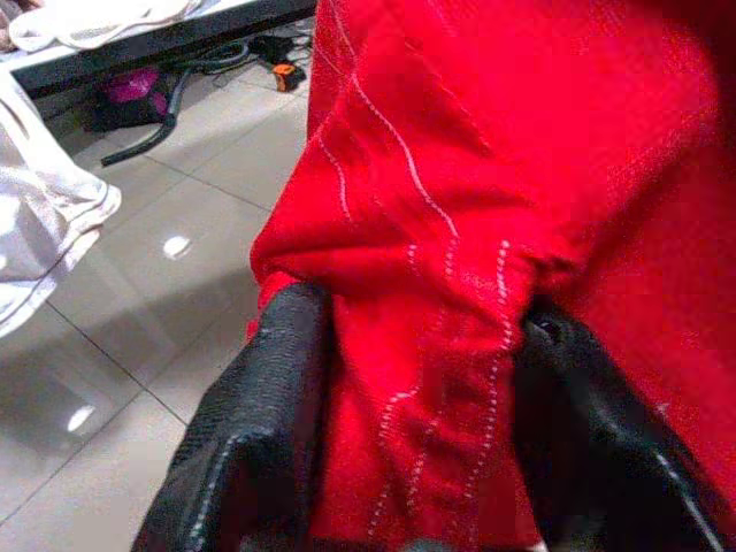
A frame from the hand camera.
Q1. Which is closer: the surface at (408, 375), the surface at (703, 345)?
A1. the surface at (408, 375)

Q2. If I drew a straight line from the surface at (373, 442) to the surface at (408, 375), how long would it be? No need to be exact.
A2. 1 cm

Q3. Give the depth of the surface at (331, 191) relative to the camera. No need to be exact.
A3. 9 cm

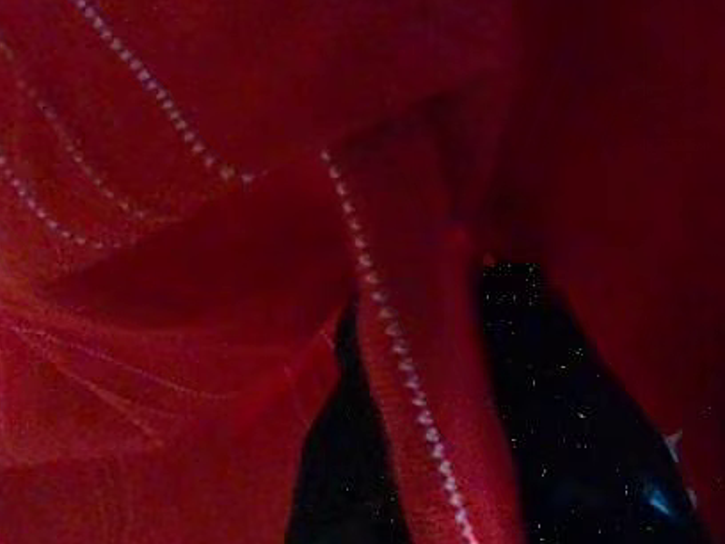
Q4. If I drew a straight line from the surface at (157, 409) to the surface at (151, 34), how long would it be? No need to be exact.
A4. 7 cm

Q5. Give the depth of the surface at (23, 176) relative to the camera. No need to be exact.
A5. 8 cm

